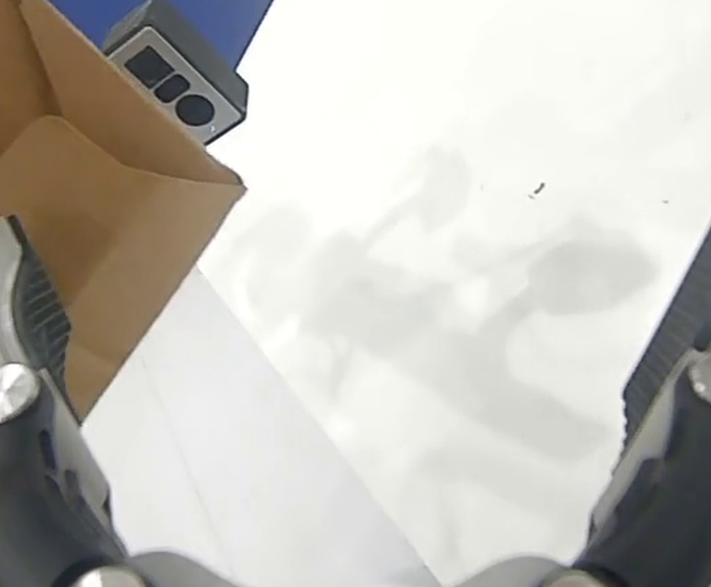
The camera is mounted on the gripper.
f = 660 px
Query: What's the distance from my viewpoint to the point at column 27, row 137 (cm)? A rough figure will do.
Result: 13 cm.
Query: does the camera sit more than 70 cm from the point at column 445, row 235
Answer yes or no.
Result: No.
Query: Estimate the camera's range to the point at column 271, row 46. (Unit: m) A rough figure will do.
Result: 0.68 m.
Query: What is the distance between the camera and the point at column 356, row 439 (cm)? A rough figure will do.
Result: 43 cm.
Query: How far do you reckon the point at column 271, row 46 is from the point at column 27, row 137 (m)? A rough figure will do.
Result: 0.59 m.
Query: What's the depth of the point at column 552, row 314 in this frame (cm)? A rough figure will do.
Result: 36 cm.
